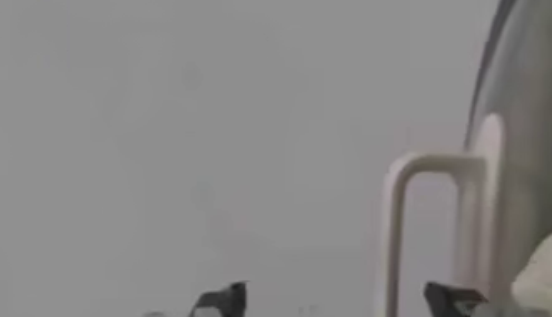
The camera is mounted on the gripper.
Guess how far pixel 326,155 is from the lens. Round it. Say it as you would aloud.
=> Fifty-three centimetres.
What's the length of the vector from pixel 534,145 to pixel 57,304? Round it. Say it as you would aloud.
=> Forty-six centimetres.
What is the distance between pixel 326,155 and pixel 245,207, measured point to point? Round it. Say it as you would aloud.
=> Nine centimetres.
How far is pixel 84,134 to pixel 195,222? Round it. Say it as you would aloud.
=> Fourteen centimetres.
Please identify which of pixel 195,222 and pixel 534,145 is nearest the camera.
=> Pixel 534,145.
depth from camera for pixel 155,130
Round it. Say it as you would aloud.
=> Fifty-five centimetres.
